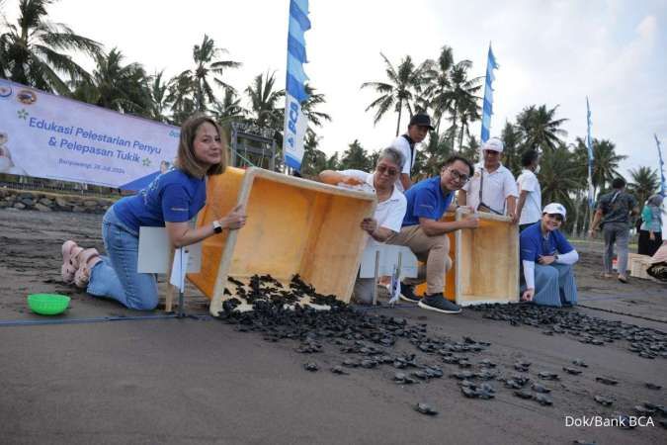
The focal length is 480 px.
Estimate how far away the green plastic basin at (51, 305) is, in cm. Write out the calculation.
Endpoints: (26, 302), (70, 304)
Physical size ≈ 25.2 cm
Size in pixels = √((70 − 26)² + (304 − 302)²) = 44 px
Distance = focal length × physical size ÷ size in pixels = 480 × 25.2 ÷ 44 = 274.9 cm
